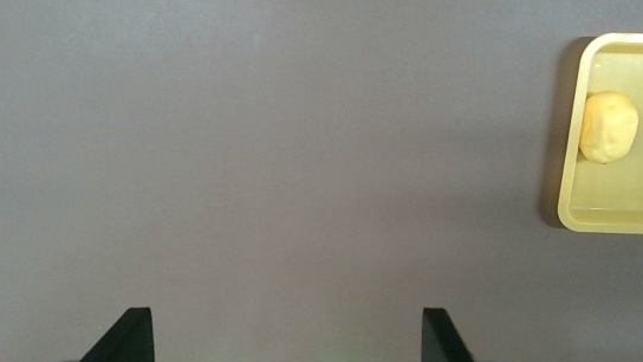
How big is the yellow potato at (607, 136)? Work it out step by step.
True size ≈ 8.7 cm
Edges: (604, 162), (614, 93)
Size in pixels = √((614 - 604)² + (162 - 93)²) = 70 px
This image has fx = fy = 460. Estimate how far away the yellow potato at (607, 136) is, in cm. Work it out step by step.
Depth = focal length × true size / size in pixels = 460 × 8.7 / 70 = 57.2 cm
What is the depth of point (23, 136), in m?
0.645
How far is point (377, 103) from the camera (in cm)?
61.0
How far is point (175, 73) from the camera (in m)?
0.613
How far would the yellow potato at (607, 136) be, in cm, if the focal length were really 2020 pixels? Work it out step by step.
Depth = focal length × true size / size in pixels = 2020 × 8.7 / 70 = 251.1 cm
